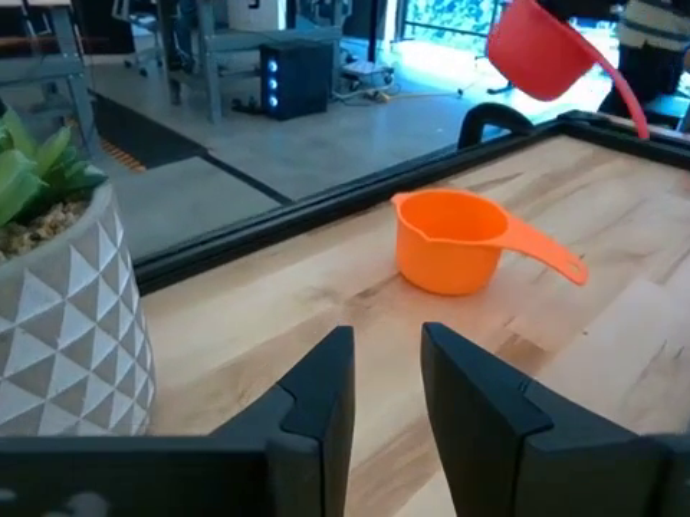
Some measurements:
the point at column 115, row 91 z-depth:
360.9 centimetres.
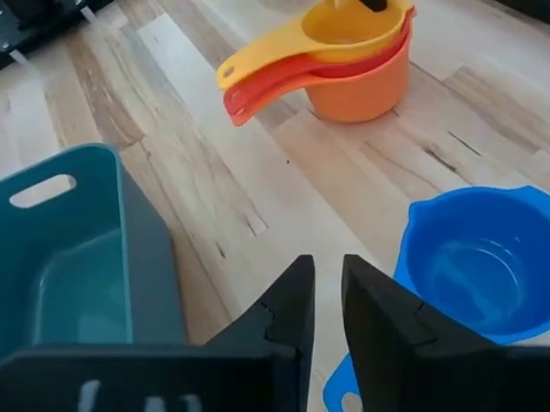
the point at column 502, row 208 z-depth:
18.5 centimetres.
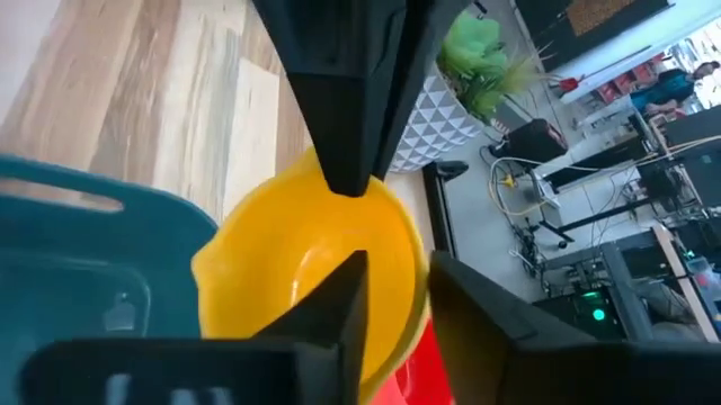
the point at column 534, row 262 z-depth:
251.6 centimetres.
